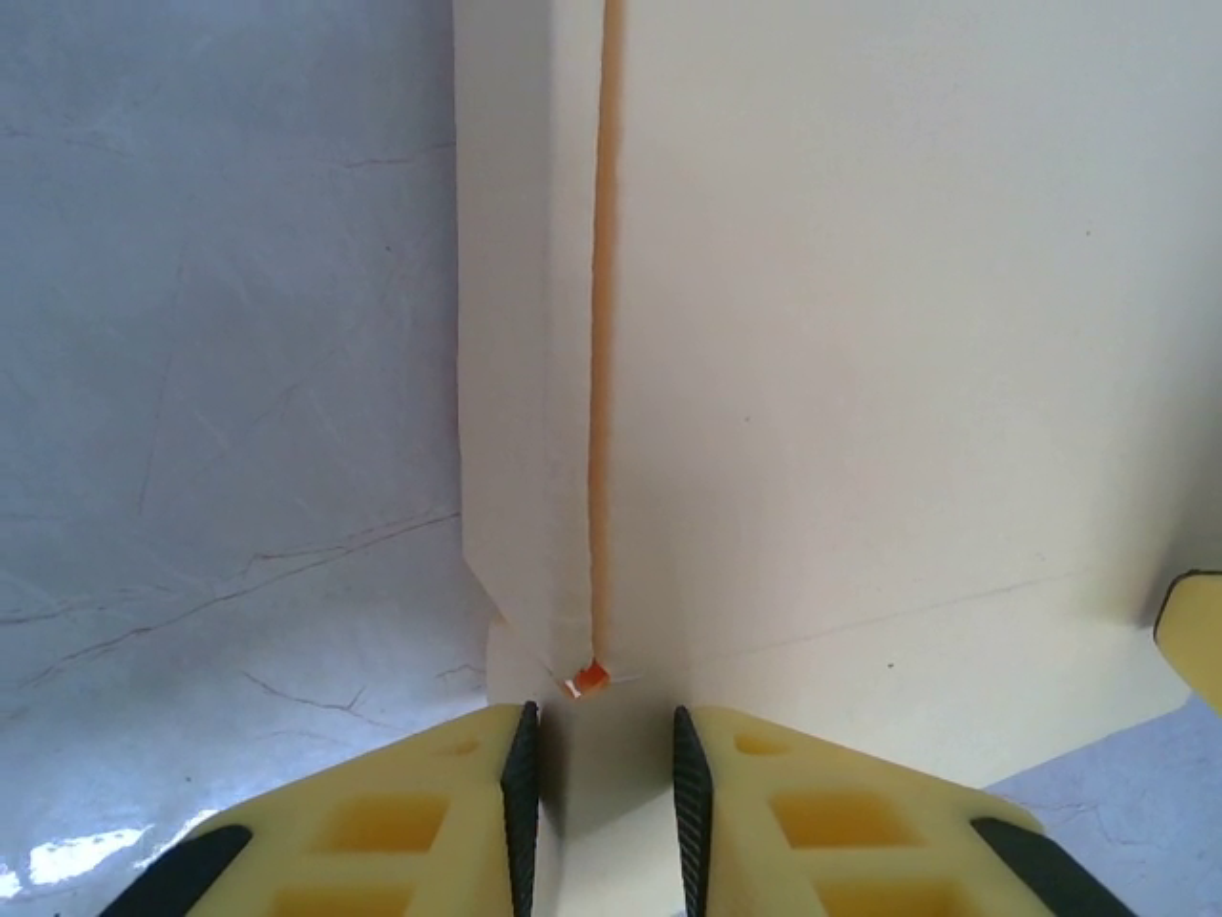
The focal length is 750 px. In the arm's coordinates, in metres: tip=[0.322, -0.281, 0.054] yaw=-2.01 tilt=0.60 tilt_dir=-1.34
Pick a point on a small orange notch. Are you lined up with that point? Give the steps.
Small orange notch: at (590, 675)
Where the gripper would land if it went straight down: (606, 744)
Offset right in the image ≈ -0.004 m
Offset up in the image ≈ 0.011 m
Image right, in the arm's axes = (cos(yaw), sin(yaw)) = (cos(-2.01), sin(-2.01)) = (-0.425, -0.905)
Image up, in the arm's axes = (-sin(yaw), cos(yaw)) = (0.905, -0.425)
Move = offset right * image right + offset up * image up = -0.004 * (-0.425, -0.905) + 0.011 * (0.905, -0.425) = (0.012, -0.001) m
Target = tip + move = (0.322, -0.281) + (0.012, -0.001) = (0.334, -0.282) m
Distance to move = sqrt(0.012^2 + (-0.001)^2) = 0.012 m
Lined up (within 0.02 m)? 0.012 < 0.02, so yes
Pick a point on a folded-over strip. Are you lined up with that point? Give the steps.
Folded-over strip: at (526, 383)
Where the gripper would land if it went straight down: (606, 744)
Offset right in the image ≈ -0.011 m
Offset up in the image ≈ 0.045 m
Image right, in the arm's axes = (cos(yaw), sin(yaw)) = (cos(-2.01), sin(-2.01)) = (-0.425, -0.905)
Image up, in the arm's axes = (-sin(yaw), cos(yaw)) = (0.905, -0.425)
Move = offset right * image right + offset up * image up = -0.011 * (-0.425, -0.905) + 0.045 * (0.905, -0.425) = (0.045, -0.009) m
Target = tip + move = (0.322, -0.281) + (0.045, -0.009) = (0.367, -0.290) m
Distance to move = sqrt(0.045^2 + (-0.009)^2) = 0.046 m
Lined up (within 0.02 m)? 0.046 >= 0.02, so no
